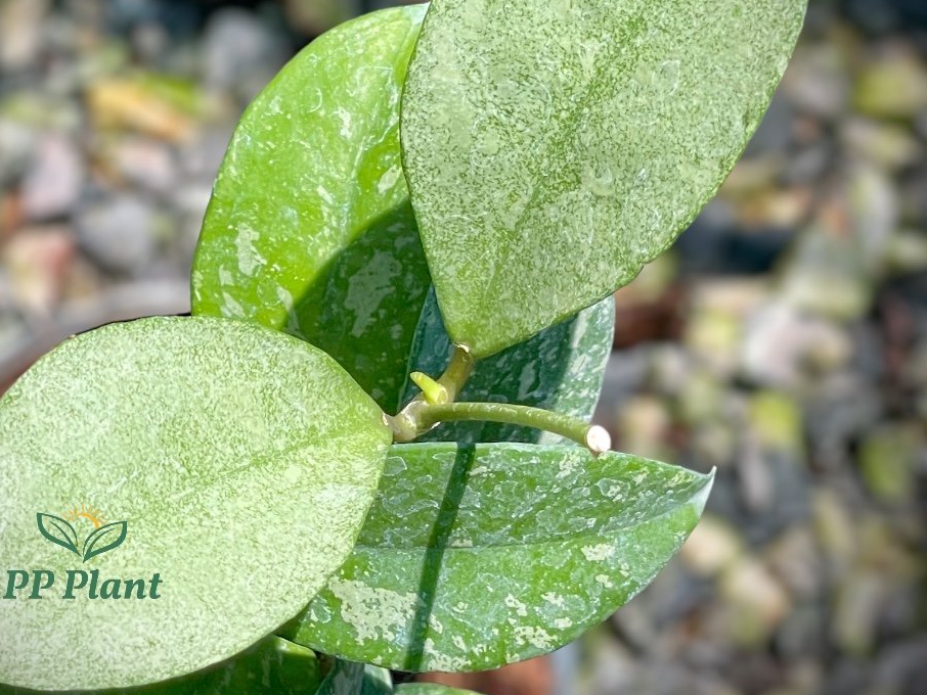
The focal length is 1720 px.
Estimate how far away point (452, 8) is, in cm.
24.3
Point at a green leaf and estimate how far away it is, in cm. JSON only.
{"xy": [605, 54], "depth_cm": 24.5}
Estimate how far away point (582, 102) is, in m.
0.247
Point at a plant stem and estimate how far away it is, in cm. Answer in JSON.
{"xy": [483, 410], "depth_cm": 24.3}
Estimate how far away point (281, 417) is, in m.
0.244
